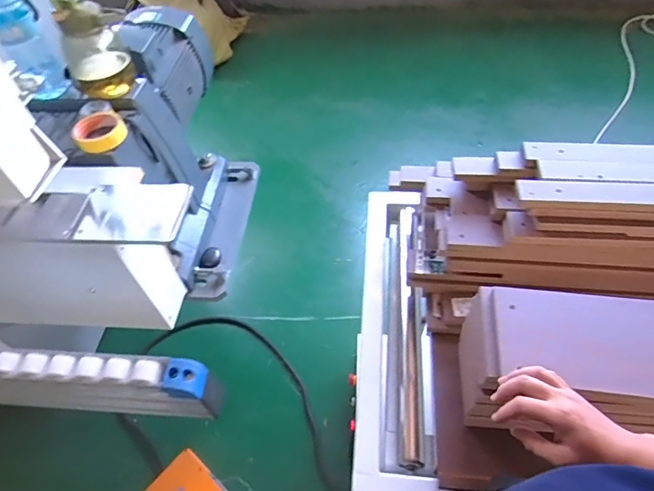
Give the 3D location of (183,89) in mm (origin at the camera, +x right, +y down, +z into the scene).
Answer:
(-388, -423, 1209)

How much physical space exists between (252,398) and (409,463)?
818 mm

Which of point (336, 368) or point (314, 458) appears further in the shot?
point (336, 368)

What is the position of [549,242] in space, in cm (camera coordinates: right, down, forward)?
(38.8, -0.5, 77.8)

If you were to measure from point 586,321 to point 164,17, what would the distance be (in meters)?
1.230

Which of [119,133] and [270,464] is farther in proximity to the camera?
[270,464]

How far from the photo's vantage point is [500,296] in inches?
26.39

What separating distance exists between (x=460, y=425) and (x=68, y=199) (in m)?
0.791

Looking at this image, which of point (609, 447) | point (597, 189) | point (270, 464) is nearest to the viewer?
point (609, 447)

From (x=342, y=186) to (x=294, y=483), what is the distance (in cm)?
130.4

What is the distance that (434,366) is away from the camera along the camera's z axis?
87.1 centimetres

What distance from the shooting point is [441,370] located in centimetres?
85.8

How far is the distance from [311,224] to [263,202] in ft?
0.800

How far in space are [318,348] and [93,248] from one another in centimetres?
102.2

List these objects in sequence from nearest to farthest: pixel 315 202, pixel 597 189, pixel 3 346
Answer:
pixel 597 189 < pixel 3 346 < pixel 315 202

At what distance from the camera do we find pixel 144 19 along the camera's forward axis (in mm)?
1211

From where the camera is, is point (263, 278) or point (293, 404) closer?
point (293, 404)

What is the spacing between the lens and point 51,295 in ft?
2.855

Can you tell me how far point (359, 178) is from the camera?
85.19 inches

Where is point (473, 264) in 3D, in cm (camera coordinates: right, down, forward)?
(27.8, 3.5, 84.4)

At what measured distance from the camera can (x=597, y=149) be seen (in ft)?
2.663

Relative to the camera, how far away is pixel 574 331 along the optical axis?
2.111 feet

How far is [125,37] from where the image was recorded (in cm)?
102.4
